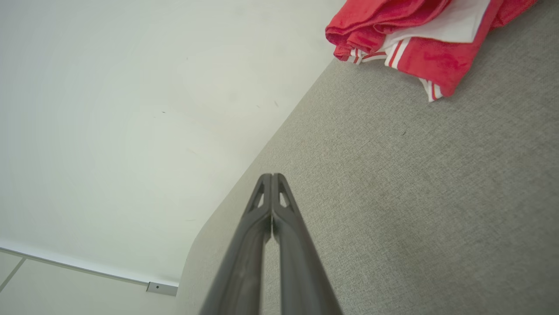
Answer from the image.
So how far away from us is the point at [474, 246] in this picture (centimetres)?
~12.5 centimetres
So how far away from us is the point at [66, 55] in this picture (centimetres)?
~46.3 centimetres
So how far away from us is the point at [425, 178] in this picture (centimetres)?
~16.3 centimetres
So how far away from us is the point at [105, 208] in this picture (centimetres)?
~71.5 centimetres
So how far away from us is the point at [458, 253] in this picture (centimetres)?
~12.9 centimetres
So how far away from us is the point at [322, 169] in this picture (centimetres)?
~28.5 centimetres
